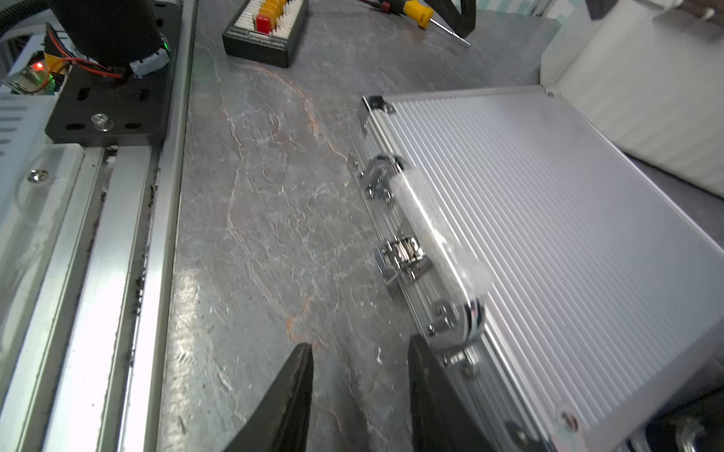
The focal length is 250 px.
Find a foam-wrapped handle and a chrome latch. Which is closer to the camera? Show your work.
Foam-wrapped handle: pixel (464, 274), depth ≈ 11.0 cm
Chrome latch: pixel (401, 258), depth ≈ 14.4 cm
Compare the depths: 11.0 < 14.4
Closer: foam-wrapped handle
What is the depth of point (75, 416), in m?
0.119
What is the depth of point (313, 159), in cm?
22.5
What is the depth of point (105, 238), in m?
0.160
